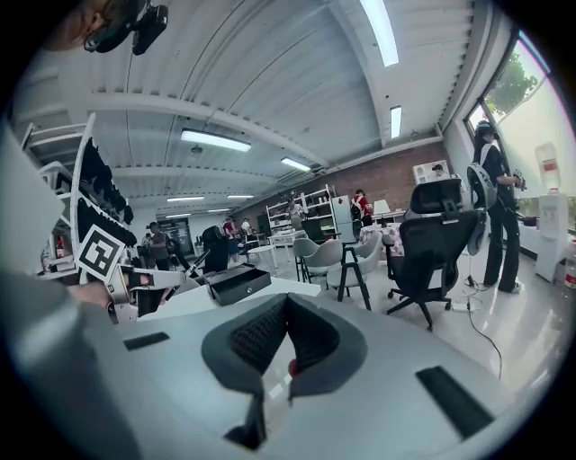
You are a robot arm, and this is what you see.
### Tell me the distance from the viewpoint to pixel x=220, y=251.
4.2 feet.

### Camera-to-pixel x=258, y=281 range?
1.8 feet.

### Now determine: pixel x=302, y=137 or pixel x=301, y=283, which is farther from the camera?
Pixel x=302, y=137.

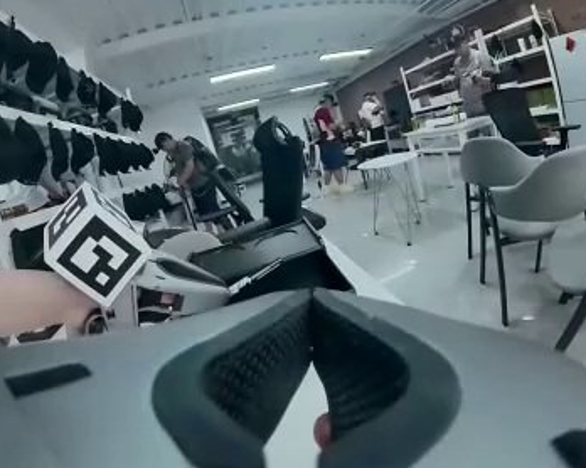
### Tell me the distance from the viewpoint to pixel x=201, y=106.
13.9 feet.

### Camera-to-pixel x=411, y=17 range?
9.7 feet.

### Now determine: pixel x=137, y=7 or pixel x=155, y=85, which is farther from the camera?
Pixel x=155, y=85.

